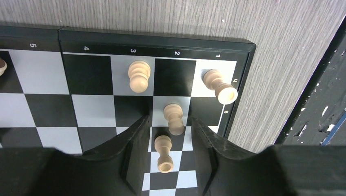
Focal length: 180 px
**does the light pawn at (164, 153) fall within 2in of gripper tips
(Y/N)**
Y

